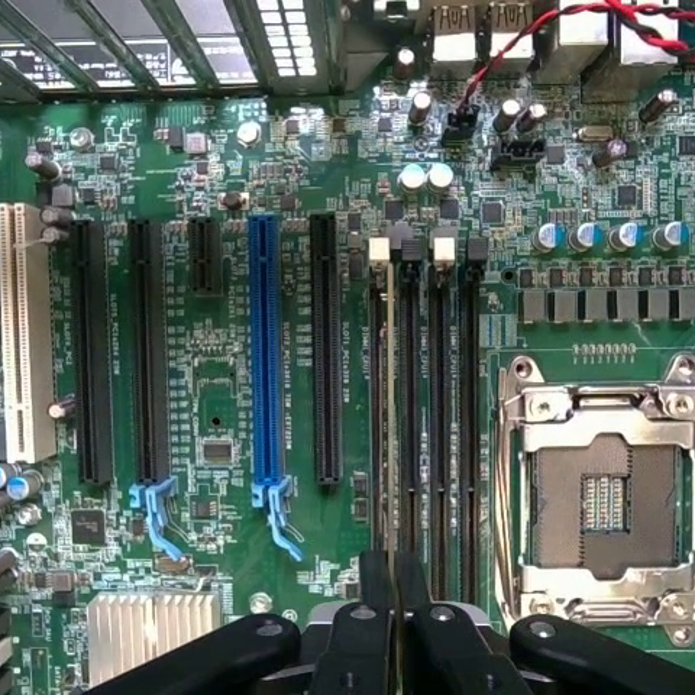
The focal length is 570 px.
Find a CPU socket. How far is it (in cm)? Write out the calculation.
Pixel: (604, 481)
Endpoints: (605, 385), (605, 624)
Size in pixels = 624 - 385 = 239 px
Real size: about 8.4 cm
Distance from the camera = focal length * real size / size in pixels = 570 * 8.4 / 239 = 20.0 cm
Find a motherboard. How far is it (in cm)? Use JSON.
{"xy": [270, 339], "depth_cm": 19.3}
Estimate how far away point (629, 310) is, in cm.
19.0
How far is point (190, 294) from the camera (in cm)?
19.9
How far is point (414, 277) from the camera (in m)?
0.187
